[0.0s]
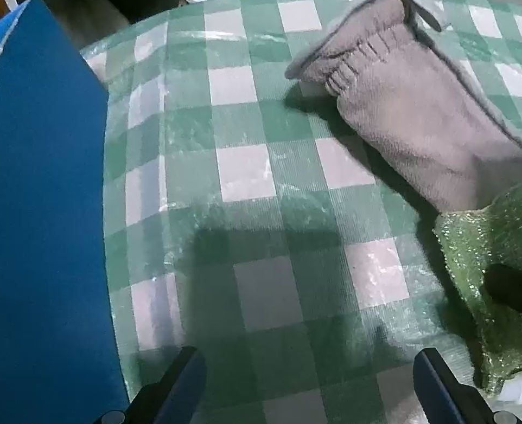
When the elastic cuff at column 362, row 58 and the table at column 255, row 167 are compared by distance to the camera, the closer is the elastic cuff.
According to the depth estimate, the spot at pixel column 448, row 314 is 156 mm from the camera.
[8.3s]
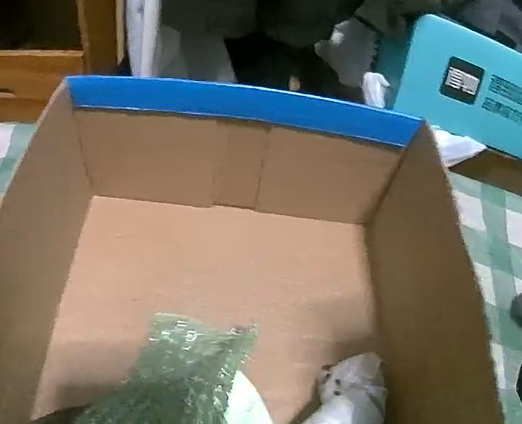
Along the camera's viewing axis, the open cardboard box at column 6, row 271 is 201 mm out.
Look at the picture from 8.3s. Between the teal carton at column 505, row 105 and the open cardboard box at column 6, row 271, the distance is 577 mm.
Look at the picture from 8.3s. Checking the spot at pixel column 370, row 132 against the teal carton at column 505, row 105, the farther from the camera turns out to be the teal carton at column 505, row 105.
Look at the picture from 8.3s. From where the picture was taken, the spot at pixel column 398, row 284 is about 287 mm away.
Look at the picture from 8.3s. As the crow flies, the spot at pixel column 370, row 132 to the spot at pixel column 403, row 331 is 123 mm.
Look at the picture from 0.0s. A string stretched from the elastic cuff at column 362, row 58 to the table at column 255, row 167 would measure 85 mm.
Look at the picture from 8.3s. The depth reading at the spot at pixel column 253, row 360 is 279 mm.
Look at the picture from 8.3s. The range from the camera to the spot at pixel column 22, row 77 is 731 mm.
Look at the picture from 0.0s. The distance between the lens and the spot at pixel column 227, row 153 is 194 mm.
